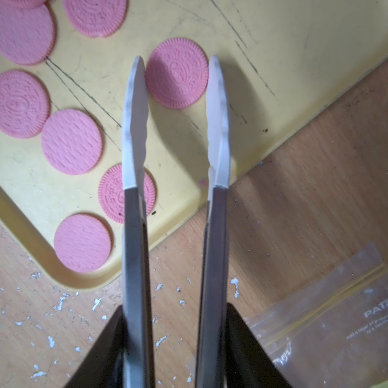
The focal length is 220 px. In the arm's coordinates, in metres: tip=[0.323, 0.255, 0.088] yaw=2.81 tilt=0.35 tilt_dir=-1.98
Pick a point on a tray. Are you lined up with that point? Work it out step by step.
Tray: at (269, 77)
Spot straight below the gripper: (168, 248)
Error right in the image ≈ 0.071 m
Error up in the image ≈ 0.119 m
Image right, in the arm's axes = (cos(yaw), sin(yaw)) = (cos(2.81), sin(2.81)) = (-0.946, 0.326)
Image up, in the arm's axes = (-sin(yaw), cos(yaw)) = (-0.326, -0.946)
Move = error right × image right + error up × image up = 0.071 × (-0.946, 0.326) + 0.119 × (-0.326, -0.946) = (-0.106, -0.089) m
New position = tip + move = (0.323, 0.255) + (-0.106, -0.089) = (0.217, 0.166) m
Length of the move = √((-0.106)² + (-0.089)²) = 0.138 m
Lined up (within 0.02 m)? 0.138 ≥ 0.02, so no
